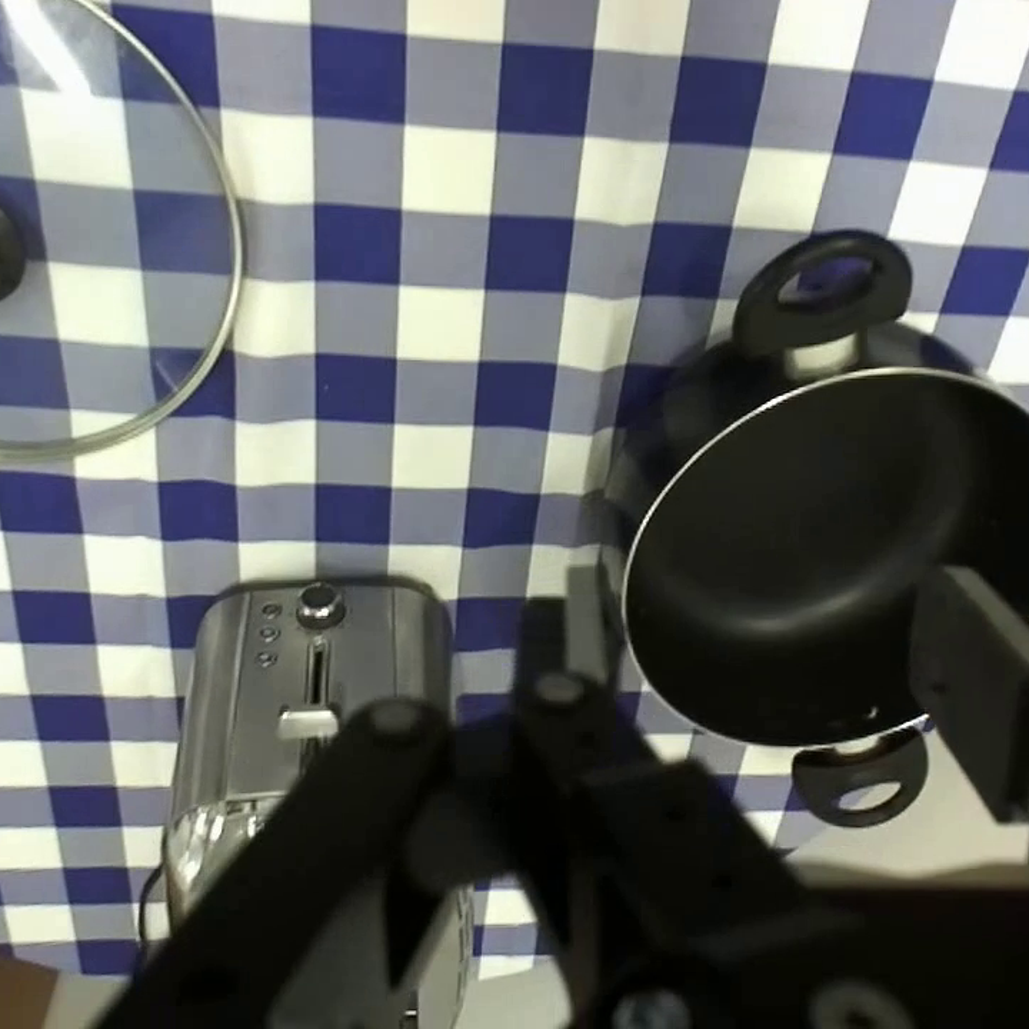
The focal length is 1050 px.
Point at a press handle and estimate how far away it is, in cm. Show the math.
Position in the image: (833, 773)
Edge pixels: (799, 797), (926, 768)
Span in the image = sqrt((926 - 799)**2 + (797 - 768)**2) = 130 px
Actual span ~ 8.7 cm
Distance = focal length * actual span / span in the image = 1050 * 8.7 / 130 = 70.3 cm
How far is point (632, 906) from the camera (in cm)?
9.3
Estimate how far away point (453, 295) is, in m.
0.545
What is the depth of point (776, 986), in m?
0.075
